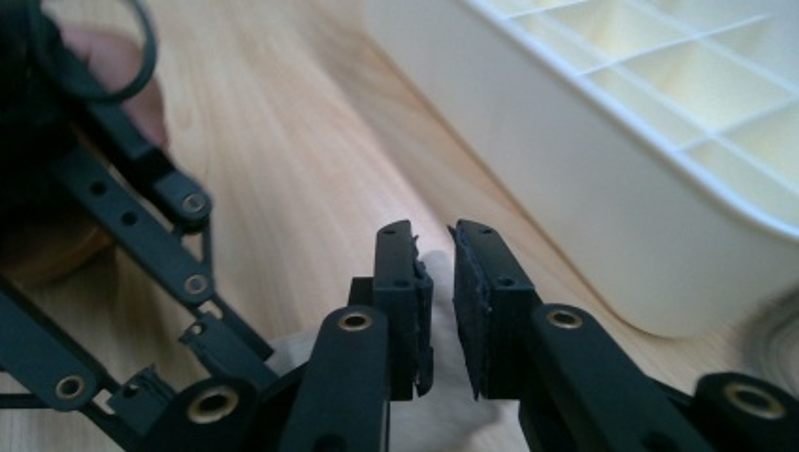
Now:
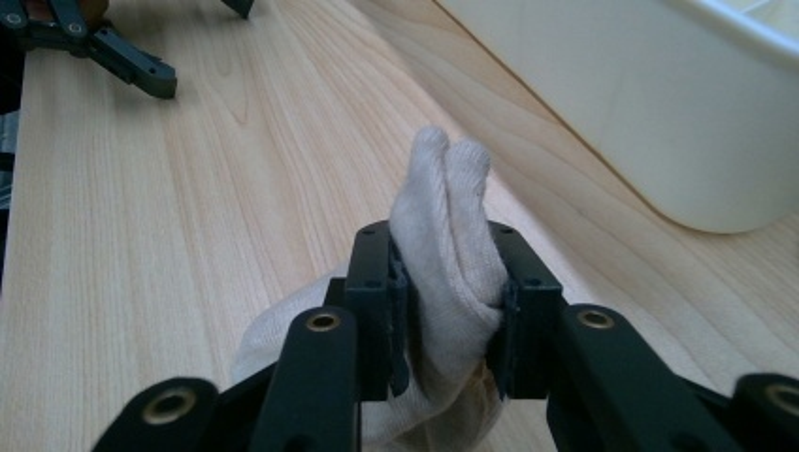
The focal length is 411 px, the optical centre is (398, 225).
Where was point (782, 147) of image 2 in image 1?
[728, 280]
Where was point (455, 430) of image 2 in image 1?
out of view
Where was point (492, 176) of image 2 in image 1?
hidden
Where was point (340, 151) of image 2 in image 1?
[308, 225]
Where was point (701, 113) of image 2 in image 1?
[662, 240]
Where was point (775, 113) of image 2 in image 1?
[726, 254]
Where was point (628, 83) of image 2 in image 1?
[596, 199]
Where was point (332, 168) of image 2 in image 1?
[300, 243]
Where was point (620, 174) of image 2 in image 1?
[580, 272]
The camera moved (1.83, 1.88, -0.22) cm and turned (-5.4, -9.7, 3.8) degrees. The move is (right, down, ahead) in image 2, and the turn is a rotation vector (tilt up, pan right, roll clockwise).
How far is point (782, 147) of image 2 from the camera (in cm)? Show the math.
In image 1: (728, 280)
Lens distortion: small
Corrected for the turn = (728, 280) rotated by (5.4, 9.7, -3.8) degrees = (861, 219)
Shift in x = 861 - 782 = 79 px
Pixels from centre = 861 - 398 = 463 px
Depth = (focal length * move right - pixels from centre * move ahead) / shift = (411 * 1.83 - 463 * (-0.22)) / 79 = (752.13 - (-101.86)) / 79 = 853.99 / 79 = 10.8 cm
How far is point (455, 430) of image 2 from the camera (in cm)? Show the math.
In image 1: out of view, so can't triangulate
Estimated depth: about 9.3 cm
